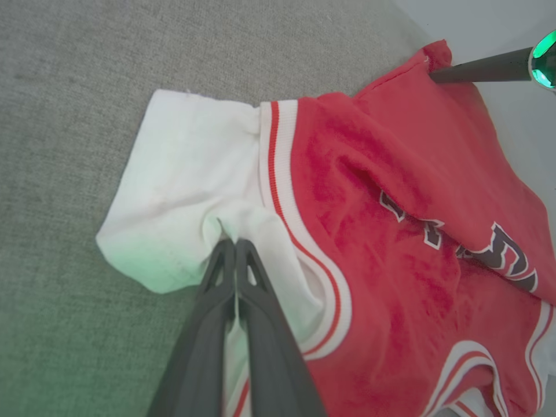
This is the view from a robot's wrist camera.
farther from viewpoint the surface at (264,96) vs the surface at (513,17)	surface at (513,17)
dist the surface at (397,256) to the surface at (513,17) (metres)	0.674
estimated depth of the surface at (79,212) (metres)	0.092
the surface at (402,250) camera depth (metres)	0.172
